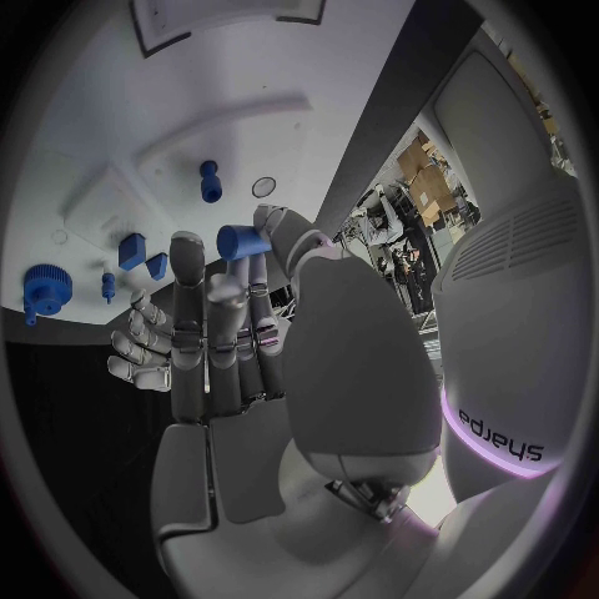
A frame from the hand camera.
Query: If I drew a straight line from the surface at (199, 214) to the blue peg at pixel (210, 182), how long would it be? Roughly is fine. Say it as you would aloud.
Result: Five centimetres
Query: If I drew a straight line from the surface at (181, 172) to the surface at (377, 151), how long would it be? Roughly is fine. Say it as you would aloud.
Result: Nineteen centimetres
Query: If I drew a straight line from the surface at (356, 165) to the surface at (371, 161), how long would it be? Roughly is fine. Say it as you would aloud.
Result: Two centimetres
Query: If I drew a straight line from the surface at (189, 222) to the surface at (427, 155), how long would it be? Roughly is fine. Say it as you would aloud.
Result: Two hundred twenty-four centimetres
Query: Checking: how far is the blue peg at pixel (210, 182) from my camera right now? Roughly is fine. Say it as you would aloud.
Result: Eight centimetres
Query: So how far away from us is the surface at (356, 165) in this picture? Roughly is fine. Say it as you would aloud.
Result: Sixteen centimetres
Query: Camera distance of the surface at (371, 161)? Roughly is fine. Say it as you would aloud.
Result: Sixteen centimetres
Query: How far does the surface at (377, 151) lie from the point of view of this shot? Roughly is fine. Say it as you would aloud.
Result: Fifteen centimetres
